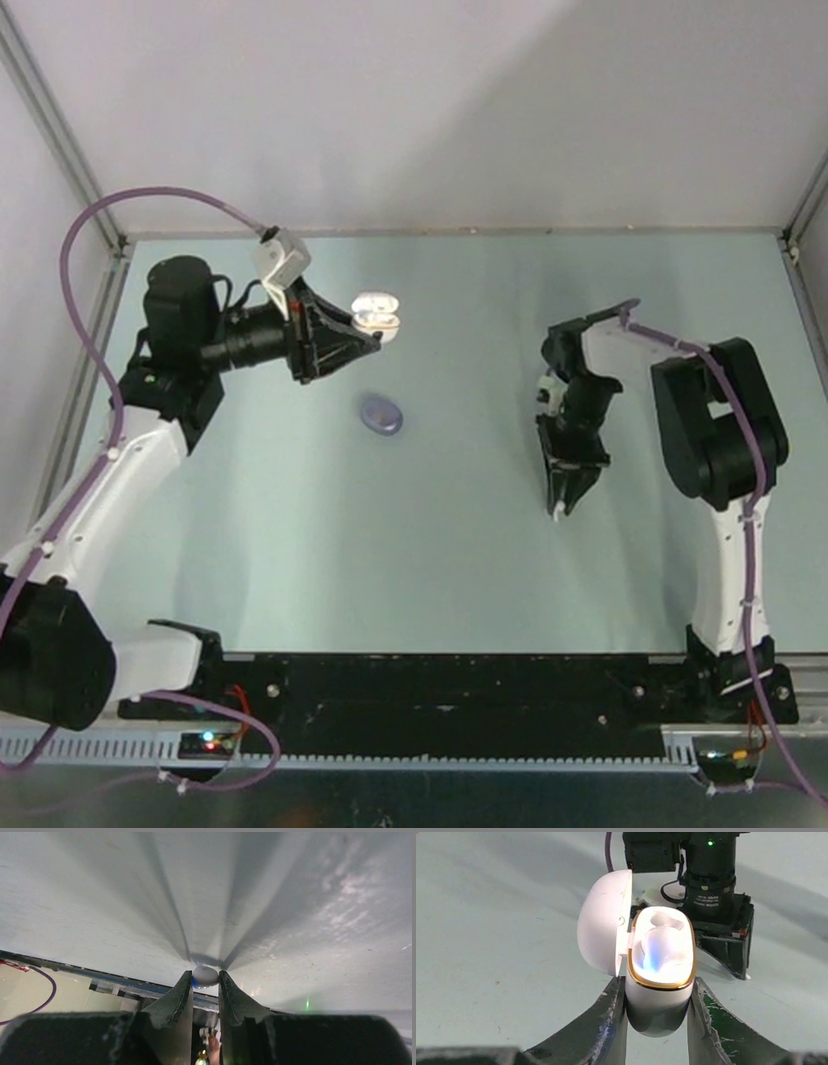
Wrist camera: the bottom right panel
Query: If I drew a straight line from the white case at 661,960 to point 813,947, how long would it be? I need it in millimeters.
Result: About 501 millimeters apart.
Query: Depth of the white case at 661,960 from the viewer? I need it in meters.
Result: Depth: 0.114 meters.
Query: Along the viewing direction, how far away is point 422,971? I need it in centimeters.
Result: 45.6 centimeters from the camera.
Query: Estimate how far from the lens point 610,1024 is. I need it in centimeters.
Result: It's about 9.6 centimeters away.
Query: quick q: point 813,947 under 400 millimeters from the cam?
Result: No.
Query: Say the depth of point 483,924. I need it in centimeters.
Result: Roughly 49.8 centimeters.
